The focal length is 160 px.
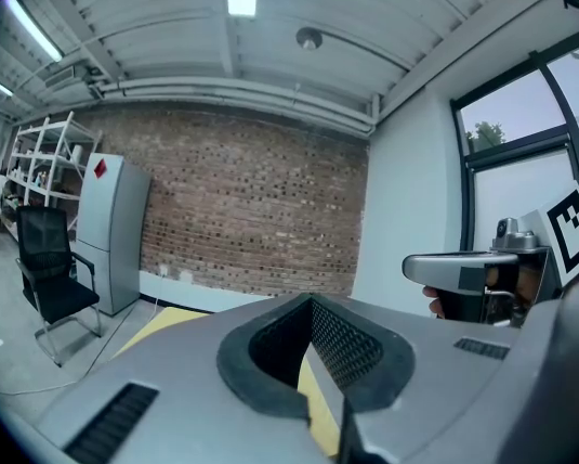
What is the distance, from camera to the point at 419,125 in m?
1.015

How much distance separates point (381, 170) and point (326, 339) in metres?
1.970

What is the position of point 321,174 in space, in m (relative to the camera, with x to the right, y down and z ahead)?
(0.375, -0.679, 1.804)

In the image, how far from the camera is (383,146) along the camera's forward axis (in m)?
1.553

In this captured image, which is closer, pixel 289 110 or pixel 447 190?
pixel 447 190

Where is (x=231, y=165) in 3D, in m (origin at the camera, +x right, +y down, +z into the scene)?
(-0.651, -0.713, 1.659)

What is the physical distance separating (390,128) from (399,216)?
106.5 cm

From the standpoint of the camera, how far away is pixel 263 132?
1.677 meters

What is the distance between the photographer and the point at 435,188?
0.903m

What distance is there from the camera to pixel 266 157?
170.7cm

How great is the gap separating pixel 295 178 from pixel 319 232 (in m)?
0.676

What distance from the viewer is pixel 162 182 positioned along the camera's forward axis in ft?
5.117

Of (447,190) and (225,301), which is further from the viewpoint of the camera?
(225,301)

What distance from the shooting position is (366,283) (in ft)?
5.557

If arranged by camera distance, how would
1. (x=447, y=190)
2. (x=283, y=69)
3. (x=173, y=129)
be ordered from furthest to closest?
(x=173, y=129) > (x=283, y=69) > (x=447, y=190)

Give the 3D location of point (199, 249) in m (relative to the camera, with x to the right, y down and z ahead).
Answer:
(-0.964, 0.204, 1.674)

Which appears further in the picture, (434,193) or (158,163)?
(158,163)

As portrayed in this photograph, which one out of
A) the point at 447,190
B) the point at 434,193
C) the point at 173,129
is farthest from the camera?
the point at 173,129

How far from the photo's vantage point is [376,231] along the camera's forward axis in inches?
64.55

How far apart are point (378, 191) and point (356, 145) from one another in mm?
714

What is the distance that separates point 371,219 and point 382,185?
406 millimetres

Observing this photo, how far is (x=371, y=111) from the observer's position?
1.438 m

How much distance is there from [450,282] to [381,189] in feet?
5.911
